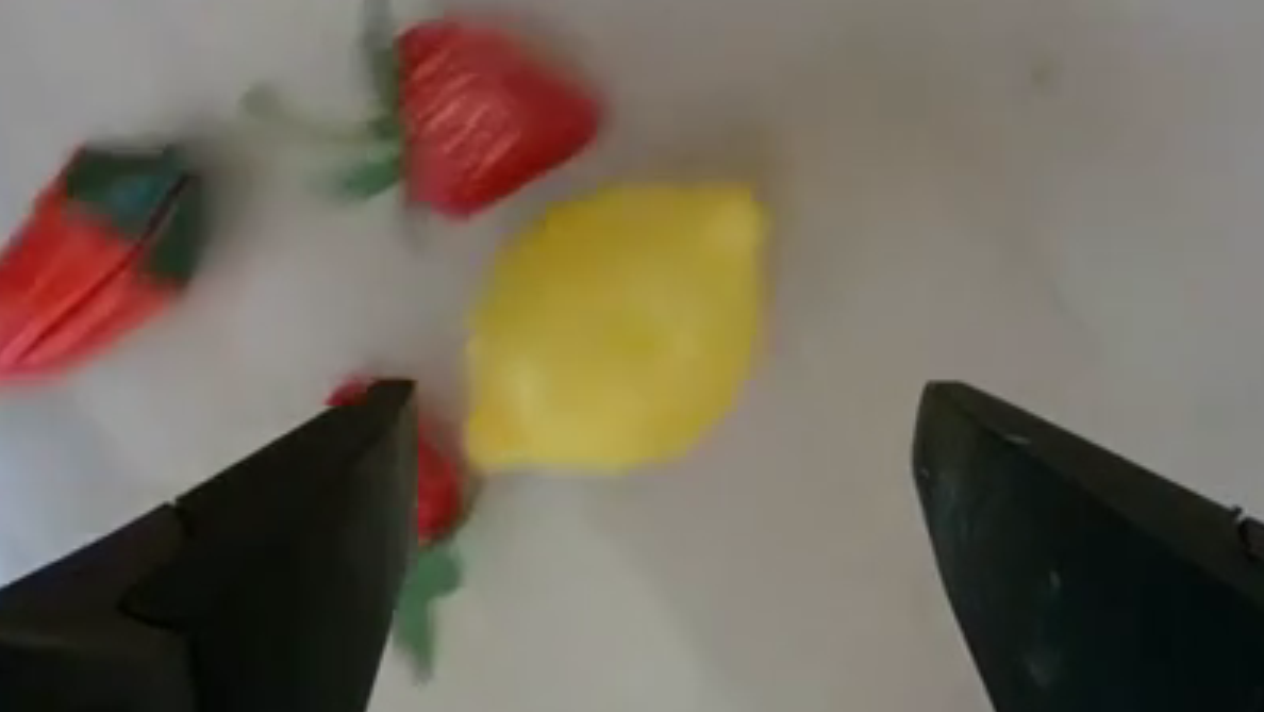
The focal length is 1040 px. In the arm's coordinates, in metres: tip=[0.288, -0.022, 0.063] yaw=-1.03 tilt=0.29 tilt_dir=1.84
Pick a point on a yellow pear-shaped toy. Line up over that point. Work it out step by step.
Yellow pear-shaped toy: pixel (617, 314)
Going straight down, the gripper lands at: (733, 304)
Offset right in the picture: about -0.016 m
Offset up in the picture: about -0.002 m
Picture right, in the arm's axes = (cos(yaw), sin(yaw)) = (cos(-1.03), sin(-1.03)) = (0.515, -0.857)
Picture up, in the arm's axes = (-sin(yaw), cos(yaw)) = (0.857, 0.515)
Move = offset right * picture right + offset up * picture up = -0.016 * (0.515, -0.857) + (-0.002) * (0.857, 0.515) = (-0.010, 0.013) m
Goal = tip + move = (0.288, -0.022) + (-0.010, 0.013) = (0.278, -0.009) m
Length of the move = sqrt((-0.010)^2 + 0.013^2) = 0.016 m
Lined up already (within 0.02 m)? 0.016 < 0.02, so yes
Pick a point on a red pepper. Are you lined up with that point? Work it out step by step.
Red pepper: pixel (94, 269)
Going straight down, the gripper lands at: (733, 304)
Offset right in the picture: about -0.110 m
Offset up in the picture: about -0.003 m
Picture right, in the arm's axes = (cos(yaw), sin(yaw)) = (cos(-1.03), sin(-1.03)) = (0.515, -0.857)
Picture up, in the arm's axes = (-sin(yaw), cos(yaw)) = (0.857, 0.515)
Move = offset right * picture right + offset up * picture up = -0.110 * (0.515, -0.857) + (-0.003) * (0.857, 0.515) = (-0.059, 0.093) m
Goal = tip + move = (0.288, -0.022) + (-0.059, 0.093) = (0.229, 0.071) m
Length of the move = sqrt((-0.059)^2 + 0.093^2) = 0.110 m
Lined up (within 0.02 m)? 0.110 >= 0.02, so no
